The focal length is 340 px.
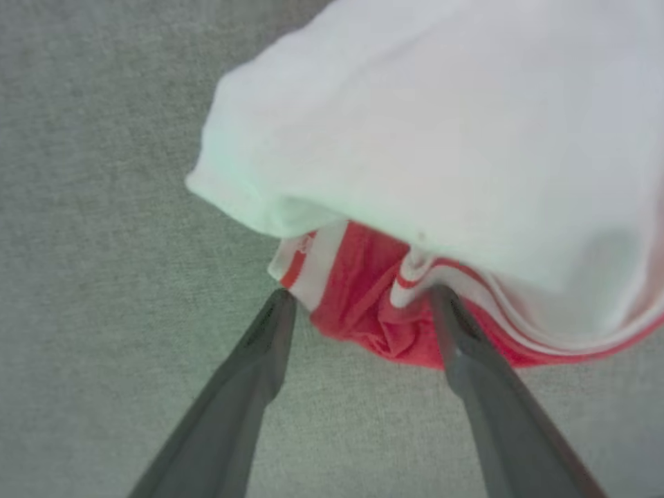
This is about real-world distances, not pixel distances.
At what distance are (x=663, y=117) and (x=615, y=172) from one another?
0.060 feet

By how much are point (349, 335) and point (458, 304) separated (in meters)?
0.04

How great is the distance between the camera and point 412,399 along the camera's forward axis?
12.4 cm

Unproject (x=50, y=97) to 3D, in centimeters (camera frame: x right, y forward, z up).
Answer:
(-7.6, 9.5, 4.1)

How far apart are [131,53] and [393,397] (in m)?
0.14

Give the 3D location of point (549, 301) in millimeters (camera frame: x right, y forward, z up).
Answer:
(66, 95, -16)

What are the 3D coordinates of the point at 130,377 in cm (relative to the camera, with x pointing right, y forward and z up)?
(-7.0, 12.5, -4.5)

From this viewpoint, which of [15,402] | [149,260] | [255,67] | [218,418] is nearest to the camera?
[218,418]

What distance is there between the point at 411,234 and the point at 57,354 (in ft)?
0.42

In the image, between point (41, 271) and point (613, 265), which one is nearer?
point (613, 265)

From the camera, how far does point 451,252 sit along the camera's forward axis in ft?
0.30

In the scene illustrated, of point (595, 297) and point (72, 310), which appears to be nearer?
point (595, 297)

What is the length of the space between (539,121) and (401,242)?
0.05 metres

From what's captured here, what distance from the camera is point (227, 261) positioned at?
0.353ft

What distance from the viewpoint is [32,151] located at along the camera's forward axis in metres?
0.10

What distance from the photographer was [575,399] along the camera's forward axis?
11.9 cm

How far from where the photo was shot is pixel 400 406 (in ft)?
0.41

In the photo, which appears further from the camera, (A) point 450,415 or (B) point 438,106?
(A) point 450,415

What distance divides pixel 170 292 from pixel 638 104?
14.3 centimetres

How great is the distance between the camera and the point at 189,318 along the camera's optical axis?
0.377ft

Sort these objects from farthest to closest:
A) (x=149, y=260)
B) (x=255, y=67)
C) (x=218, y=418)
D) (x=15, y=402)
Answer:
(x=15, y=402)
(x=149, y=260)
(x=255, y=67)
(x=218, y=418)

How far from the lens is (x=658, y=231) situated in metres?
0.08

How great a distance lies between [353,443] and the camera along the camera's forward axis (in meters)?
0.14
